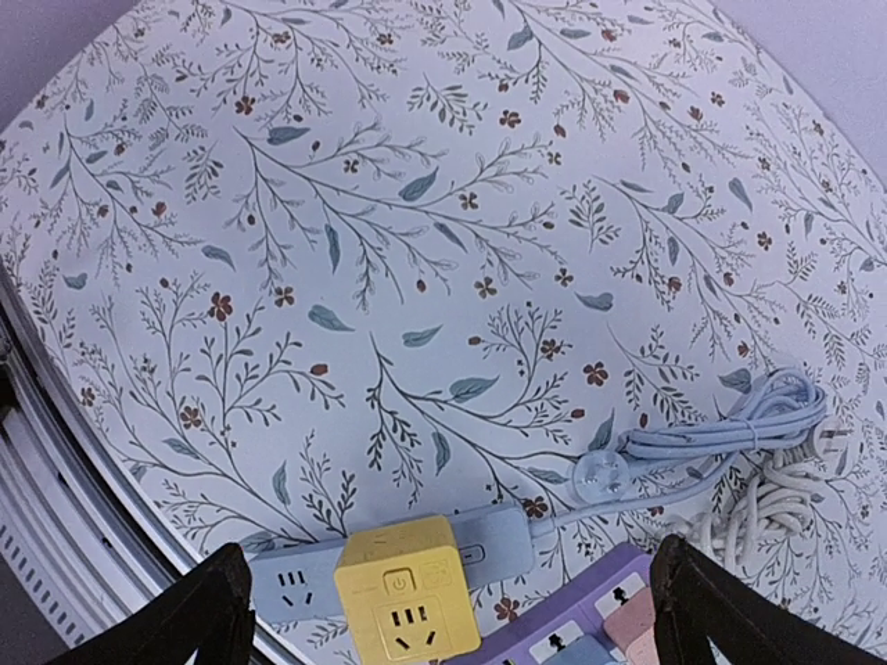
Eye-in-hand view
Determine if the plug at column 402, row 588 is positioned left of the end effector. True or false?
True
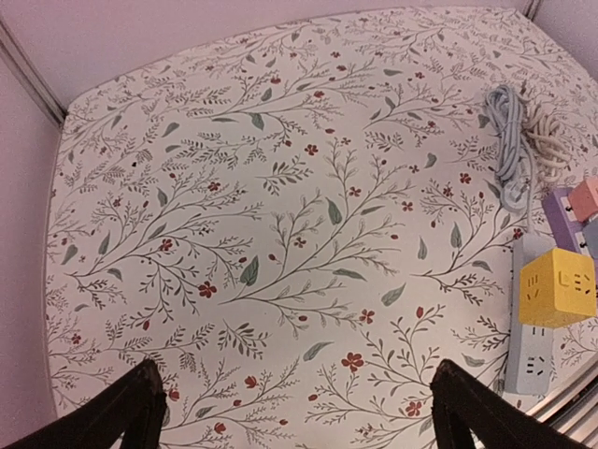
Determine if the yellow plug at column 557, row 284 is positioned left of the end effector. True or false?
False
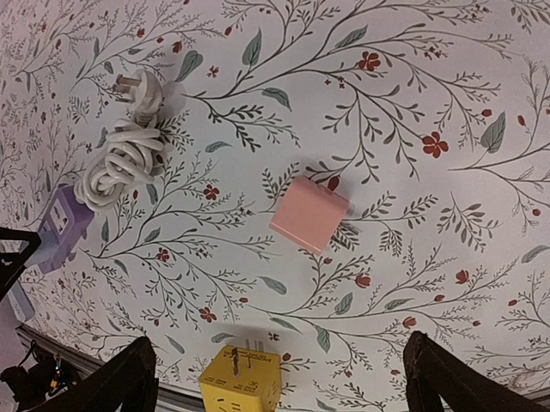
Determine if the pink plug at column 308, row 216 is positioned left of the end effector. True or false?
False
